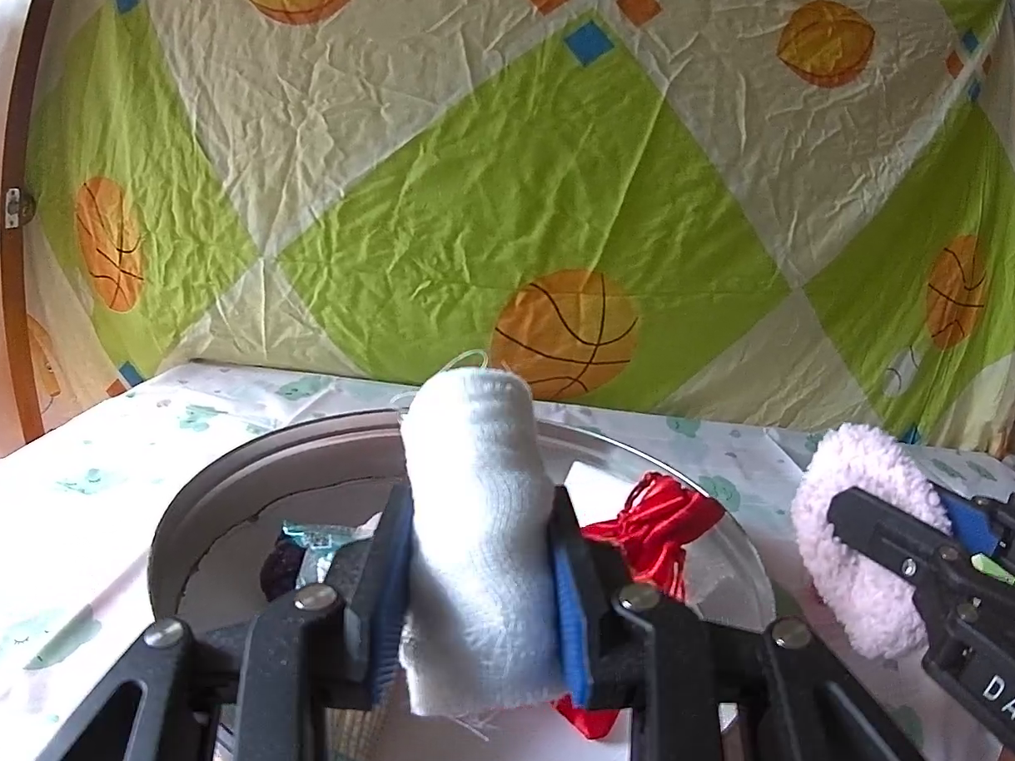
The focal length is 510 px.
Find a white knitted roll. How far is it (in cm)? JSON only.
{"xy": [480, 632], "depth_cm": 8.6}
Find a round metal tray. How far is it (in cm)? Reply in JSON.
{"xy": [336, 466], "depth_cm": 31.6}
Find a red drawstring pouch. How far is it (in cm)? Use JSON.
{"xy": [665, 515], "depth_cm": 20.6}
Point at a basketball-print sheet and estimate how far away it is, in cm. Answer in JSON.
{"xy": [651, 136], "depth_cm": 42.8}
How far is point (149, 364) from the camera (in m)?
0.570
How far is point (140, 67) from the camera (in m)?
0.425
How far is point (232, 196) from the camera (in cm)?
47.3
